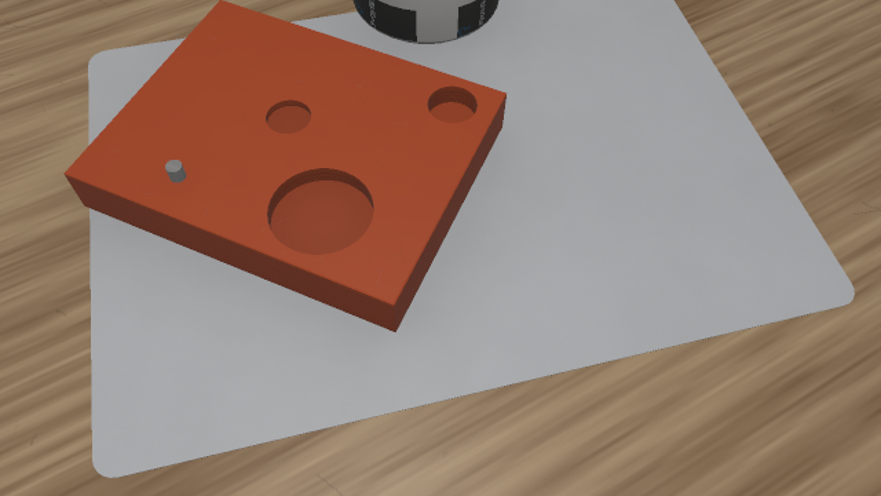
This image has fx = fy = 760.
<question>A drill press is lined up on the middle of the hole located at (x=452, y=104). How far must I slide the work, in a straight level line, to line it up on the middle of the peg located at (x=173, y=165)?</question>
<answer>114 millimetres</answer>
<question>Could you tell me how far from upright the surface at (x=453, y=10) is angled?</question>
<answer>0 deg</answer>
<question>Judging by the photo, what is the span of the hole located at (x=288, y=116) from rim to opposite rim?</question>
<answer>19 millimetres</answer>
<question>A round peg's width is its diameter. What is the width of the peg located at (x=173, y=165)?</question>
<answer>6 millimetres</answer>
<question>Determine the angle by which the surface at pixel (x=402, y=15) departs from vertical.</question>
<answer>0 deg</answer>
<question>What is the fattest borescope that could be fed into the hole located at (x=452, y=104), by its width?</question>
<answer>21 millimetres</answer>
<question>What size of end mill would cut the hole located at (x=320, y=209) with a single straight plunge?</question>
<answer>40 millimetres</answer>
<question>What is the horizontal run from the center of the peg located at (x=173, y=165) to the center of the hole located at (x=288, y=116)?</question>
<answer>50 millimetres</answer>
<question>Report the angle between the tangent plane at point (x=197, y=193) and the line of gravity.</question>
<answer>90 deg</answer>
